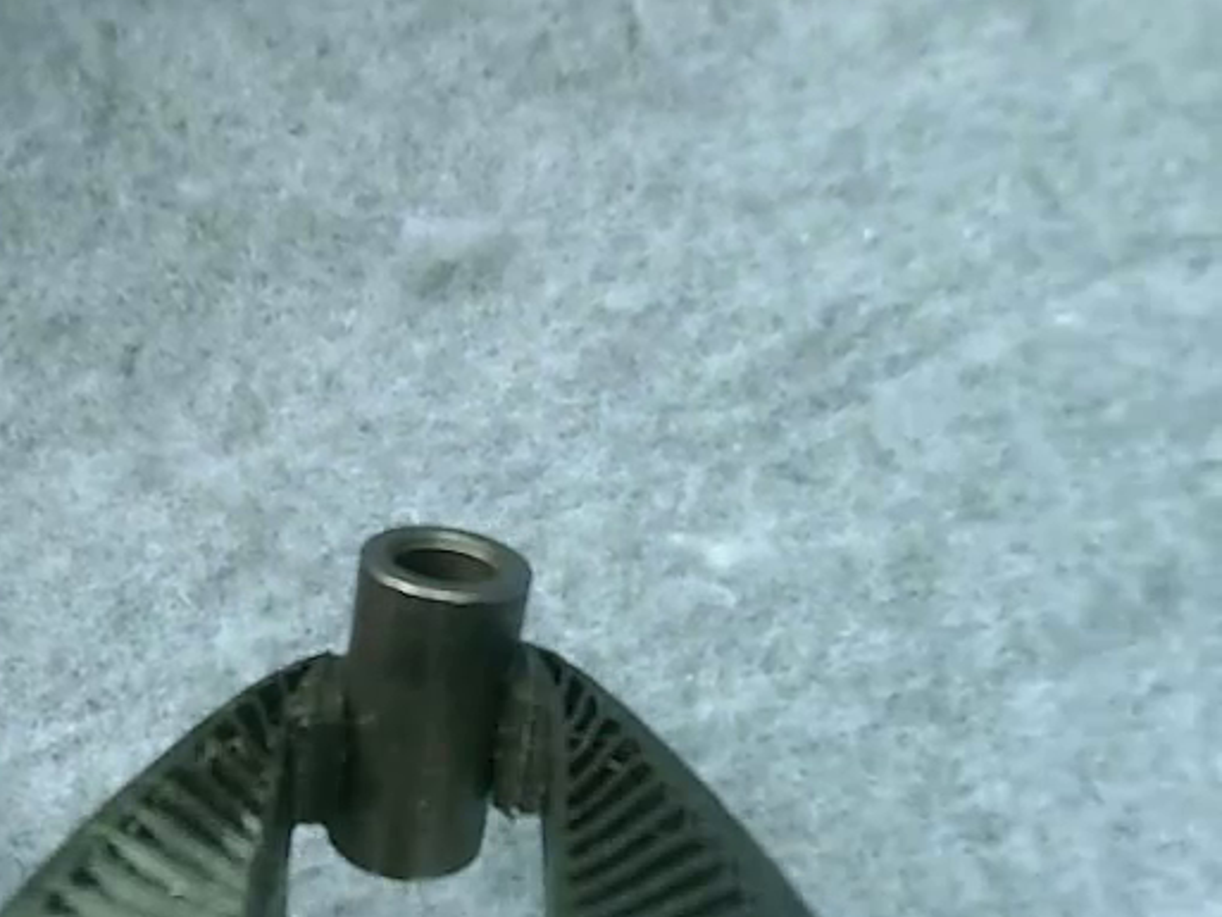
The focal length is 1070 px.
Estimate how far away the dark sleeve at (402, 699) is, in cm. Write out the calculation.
True size ≈ 1.7 cm
Opposite edges: (343, 690), (503, 716)
Size in the image = √((503 - 343)² + (716 - 690)²) = 162 px
Distance = focal length · true size / size in the image = 1070 · 1.7 / 162 = 11.2 cm
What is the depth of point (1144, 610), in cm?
13.6
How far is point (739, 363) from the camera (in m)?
0.148
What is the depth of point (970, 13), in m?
0.145
